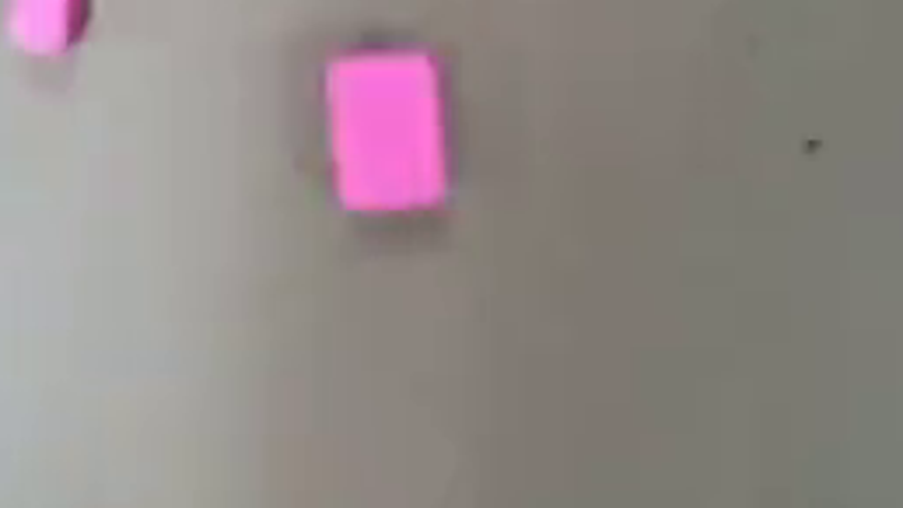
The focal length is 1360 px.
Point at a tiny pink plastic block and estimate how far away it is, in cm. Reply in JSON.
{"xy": [386, 113], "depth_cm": 28.9}
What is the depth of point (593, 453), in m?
0.315
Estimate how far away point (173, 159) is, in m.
0.304
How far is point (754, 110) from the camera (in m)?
0.303
